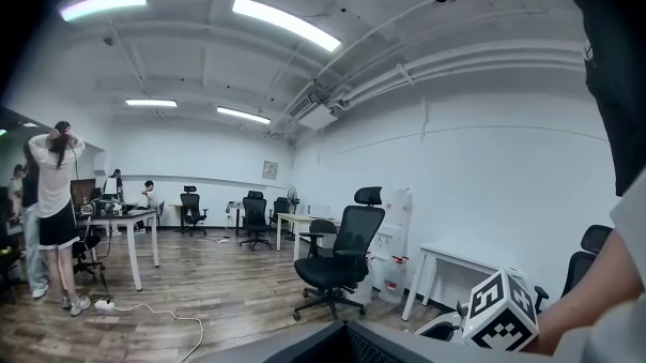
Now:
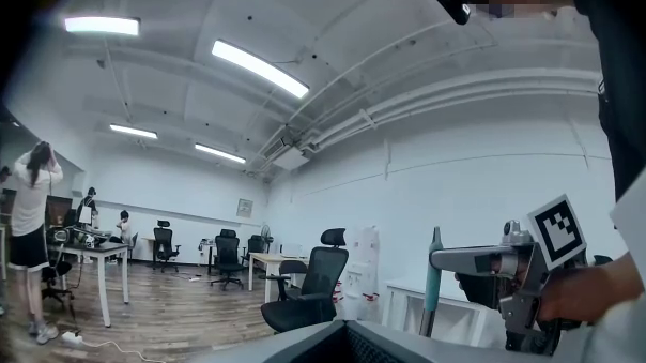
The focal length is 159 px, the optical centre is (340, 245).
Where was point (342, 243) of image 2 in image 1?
[378, 202]
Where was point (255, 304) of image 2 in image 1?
[284, 262]
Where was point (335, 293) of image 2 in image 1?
[367, 253]
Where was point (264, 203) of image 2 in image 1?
[290, 165]
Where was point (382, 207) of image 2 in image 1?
[417, 168]
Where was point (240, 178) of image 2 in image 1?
[264, 140]
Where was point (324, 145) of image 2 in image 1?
[355, 101]
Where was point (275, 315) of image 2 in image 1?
[309, 270]
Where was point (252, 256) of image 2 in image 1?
[281, 216]
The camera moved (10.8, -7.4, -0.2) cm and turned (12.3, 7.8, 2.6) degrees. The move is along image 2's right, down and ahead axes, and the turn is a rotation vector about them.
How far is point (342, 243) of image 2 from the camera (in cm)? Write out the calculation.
Match in image 1: (378, 202)
Lens distortion: small
Without the rotation = (378, 202) rotated by (-12.3, -7.8, -2.6) degrees = (354, 237)
Parallax in x = 354 - 342 = 12 px
Pixels from centre = 354 - 340 = 14 px
Depth = (focal length * move right - pixels from centre * move ahead) / parallax = (159 * 10.8 - 14 * (-0.2)) / 12 = (1717.2 - (-2.8)) / 12 = 1720 / 12 = 143.3 cm
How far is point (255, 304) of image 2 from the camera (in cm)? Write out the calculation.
Match in image 1: (284, 262)
Lens distortion: too large to triangulate
Depth by eye: about 215.8 cm
